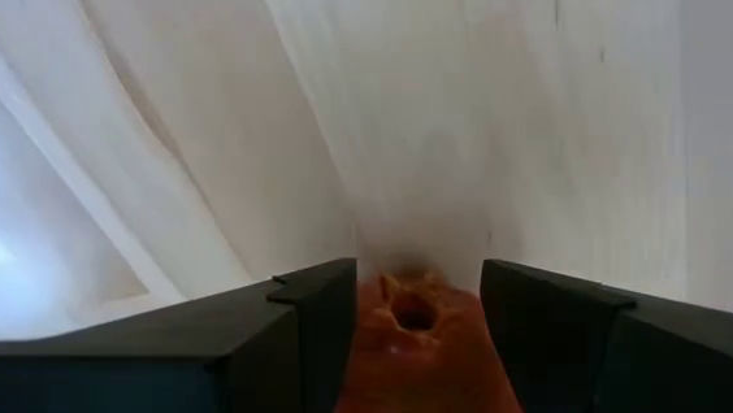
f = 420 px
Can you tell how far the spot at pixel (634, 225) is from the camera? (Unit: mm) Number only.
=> 115
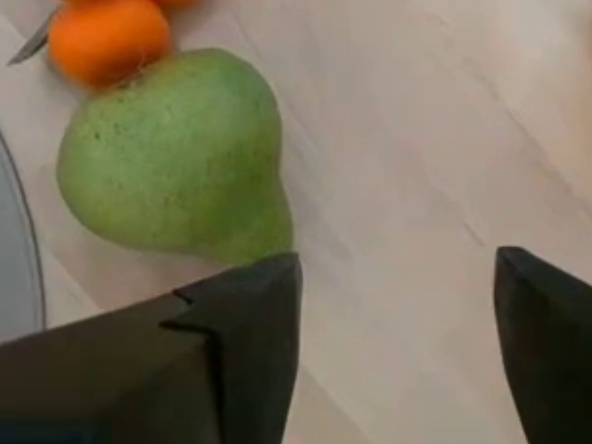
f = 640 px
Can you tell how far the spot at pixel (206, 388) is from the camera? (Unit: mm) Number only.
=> 63
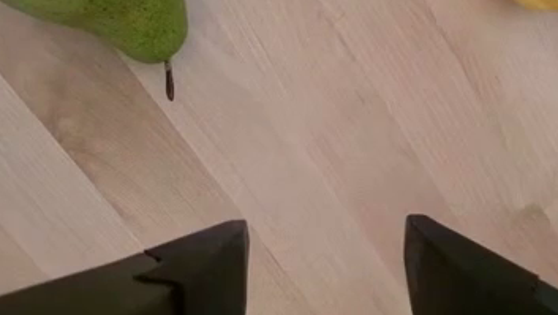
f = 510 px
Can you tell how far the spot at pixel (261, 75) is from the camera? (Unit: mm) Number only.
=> 256
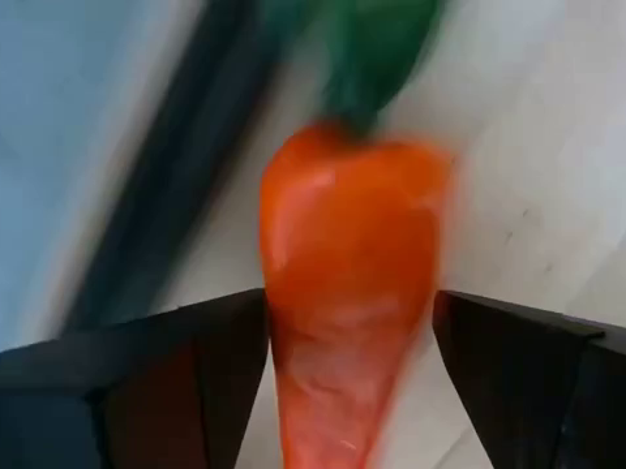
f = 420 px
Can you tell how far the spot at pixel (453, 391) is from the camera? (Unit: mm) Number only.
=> 118
